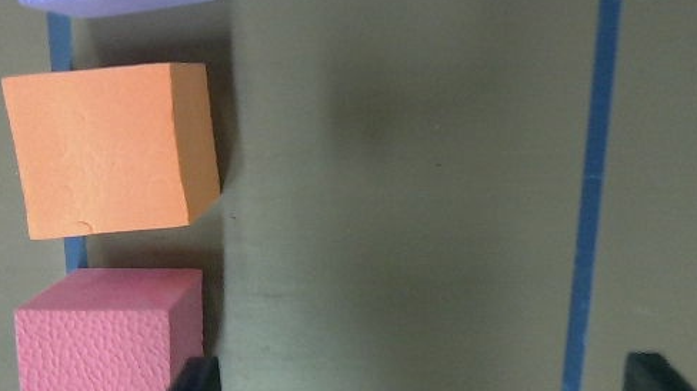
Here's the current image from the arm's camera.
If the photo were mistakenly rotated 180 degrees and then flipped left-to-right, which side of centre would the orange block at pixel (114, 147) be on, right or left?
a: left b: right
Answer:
a: left
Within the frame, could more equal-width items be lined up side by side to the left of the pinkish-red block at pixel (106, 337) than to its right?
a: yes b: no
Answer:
b: no
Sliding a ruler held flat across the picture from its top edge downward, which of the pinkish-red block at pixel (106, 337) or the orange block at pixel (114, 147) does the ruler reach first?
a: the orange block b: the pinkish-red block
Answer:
a: the orange block
